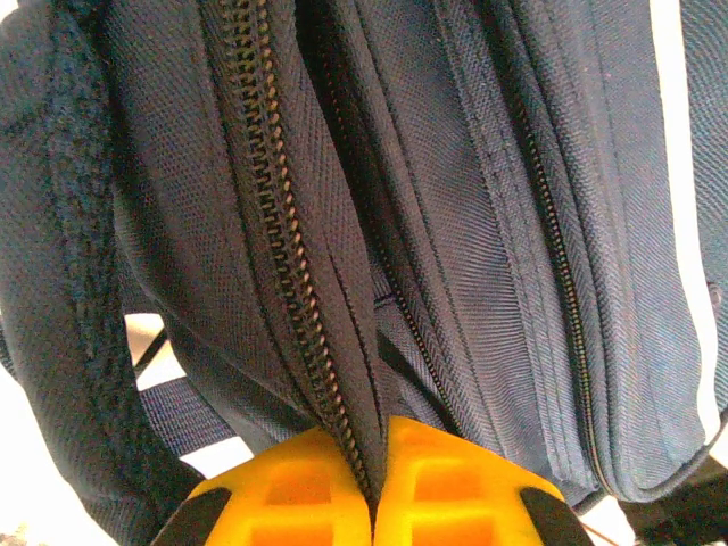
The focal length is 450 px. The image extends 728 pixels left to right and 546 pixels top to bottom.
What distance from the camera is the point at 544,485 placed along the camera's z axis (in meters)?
0.065

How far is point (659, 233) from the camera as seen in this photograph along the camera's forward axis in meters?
0.114

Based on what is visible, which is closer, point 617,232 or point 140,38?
point 140,38

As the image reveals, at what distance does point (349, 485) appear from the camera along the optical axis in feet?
0.214

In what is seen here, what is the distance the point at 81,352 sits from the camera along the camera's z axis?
7.4cm

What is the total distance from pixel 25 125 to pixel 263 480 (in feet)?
0.206

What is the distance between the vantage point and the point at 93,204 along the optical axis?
72 millimetres

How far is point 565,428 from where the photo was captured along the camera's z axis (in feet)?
0.400

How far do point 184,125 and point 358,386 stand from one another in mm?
49

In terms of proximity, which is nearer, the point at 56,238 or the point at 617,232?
the point at 56,238

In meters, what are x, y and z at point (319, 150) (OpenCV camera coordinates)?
(-0.007, -0.020, 0.071)

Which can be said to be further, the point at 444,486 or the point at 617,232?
the point at 617,232

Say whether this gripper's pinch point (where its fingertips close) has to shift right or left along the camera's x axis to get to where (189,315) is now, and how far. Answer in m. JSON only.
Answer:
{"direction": "left", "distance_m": 0.033}

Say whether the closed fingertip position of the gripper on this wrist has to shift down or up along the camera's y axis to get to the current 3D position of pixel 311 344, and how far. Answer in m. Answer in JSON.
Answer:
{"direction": "up", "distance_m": 0.024}

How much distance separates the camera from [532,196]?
94 millimetres

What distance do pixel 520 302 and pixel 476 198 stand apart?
28 mm

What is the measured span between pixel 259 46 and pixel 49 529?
170 mm

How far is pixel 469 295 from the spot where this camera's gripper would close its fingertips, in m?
0.037

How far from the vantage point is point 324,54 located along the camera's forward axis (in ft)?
0.251

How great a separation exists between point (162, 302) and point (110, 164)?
0.087 feet

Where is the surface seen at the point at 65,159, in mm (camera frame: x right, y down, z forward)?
(-45, -18, 68)

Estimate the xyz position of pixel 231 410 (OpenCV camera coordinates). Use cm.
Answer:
(-2.9, 3.0, 9.9)

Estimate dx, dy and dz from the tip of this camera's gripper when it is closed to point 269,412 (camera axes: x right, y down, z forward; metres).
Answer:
(-0.021, -0.005, 0.001)

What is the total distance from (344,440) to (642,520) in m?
0.267

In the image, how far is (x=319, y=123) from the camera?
71mm
